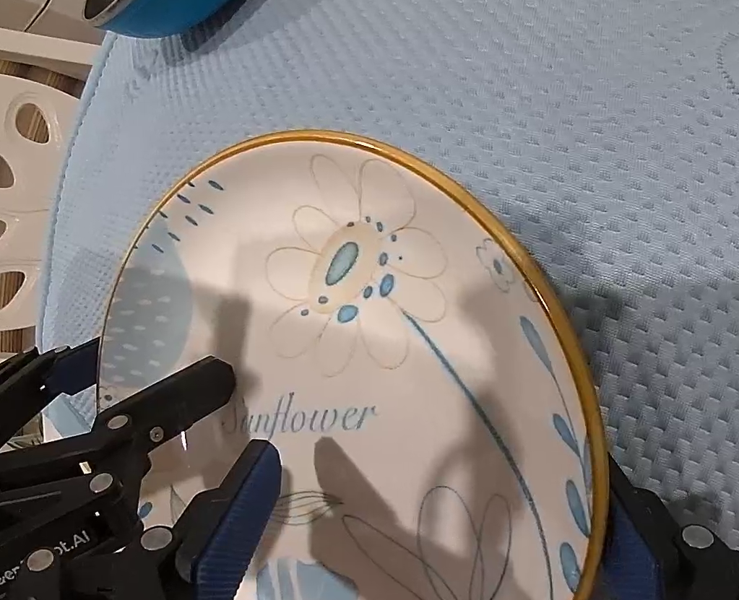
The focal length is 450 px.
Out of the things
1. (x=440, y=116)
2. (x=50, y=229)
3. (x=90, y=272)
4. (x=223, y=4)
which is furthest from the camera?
(x=50, y=229)

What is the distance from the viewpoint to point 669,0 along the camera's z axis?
8.4 centimetres

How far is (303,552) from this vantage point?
12.6 cm

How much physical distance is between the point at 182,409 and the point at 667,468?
139 mm

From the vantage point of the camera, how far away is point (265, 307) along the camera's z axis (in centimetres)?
13.5

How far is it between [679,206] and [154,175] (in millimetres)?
213

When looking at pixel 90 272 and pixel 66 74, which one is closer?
pixel 90 272

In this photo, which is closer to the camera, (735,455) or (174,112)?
(735,455)

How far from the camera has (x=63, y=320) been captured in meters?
0.256

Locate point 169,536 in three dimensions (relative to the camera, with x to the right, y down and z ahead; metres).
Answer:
(-0.040, 0.045, 0.072)

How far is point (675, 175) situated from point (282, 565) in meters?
0.164

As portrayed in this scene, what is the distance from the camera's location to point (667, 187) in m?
0.087

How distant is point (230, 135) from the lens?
0.543ft

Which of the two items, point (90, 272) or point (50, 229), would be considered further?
point (50, 229)

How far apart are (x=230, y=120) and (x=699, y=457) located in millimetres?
196

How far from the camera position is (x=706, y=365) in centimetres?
8.0

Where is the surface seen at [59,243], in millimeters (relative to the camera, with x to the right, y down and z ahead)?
(-233, -43, 271)

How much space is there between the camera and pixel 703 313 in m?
0.082

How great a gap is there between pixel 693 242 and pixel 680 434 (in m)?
0.046

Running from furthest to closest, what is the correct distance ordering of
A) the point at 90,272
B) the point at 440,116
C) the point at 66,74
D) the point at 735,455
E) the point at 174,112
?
the point at 66,74 > the point at 90,272 > the point at 174,112 > the point at 440,116 > the point at 735,455

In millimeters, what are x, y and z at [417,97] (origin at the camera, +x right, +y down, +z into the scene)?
(13, -61, 124)

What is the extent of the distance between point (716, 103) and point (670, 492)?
0.327 feet

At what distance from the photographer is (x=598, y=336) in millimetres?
95
